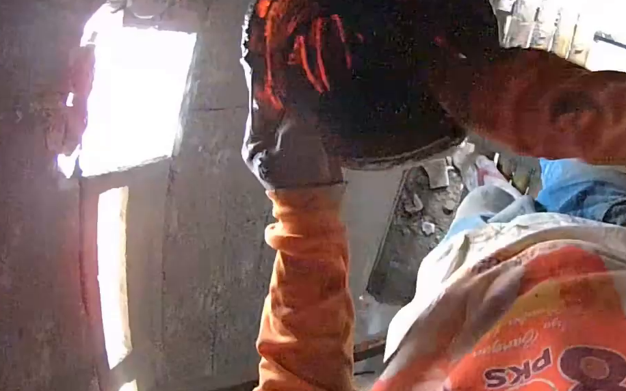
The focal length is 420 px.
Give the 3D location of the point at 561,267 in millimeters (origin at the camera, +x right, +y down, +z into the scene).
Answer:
(190, 54, 279)

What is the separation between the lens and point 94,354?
1.951ft

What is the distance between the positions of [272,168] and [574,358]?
9.91 inches

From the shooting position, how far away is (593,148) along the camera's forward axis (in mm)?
212

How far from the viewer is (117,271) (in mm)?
630

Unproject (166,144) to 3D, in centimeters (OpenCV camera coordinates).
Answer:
(-24.7, -8.8, 66.7)

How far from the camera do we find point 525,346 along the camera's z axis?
206mm

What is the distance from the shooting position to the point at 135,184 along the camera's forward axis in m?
0.61

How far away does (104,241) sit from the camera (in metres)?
0.58

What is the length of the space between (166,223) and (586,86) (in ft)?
2.21

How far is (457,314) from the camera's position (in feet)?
0.96

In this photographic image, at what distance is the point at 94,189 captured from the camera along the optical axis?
524mm

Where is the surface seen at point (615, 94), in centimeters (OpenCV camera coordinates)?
(17.2, -6.7, 19.7)

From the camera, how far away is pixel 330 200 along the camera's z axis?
34.3cm
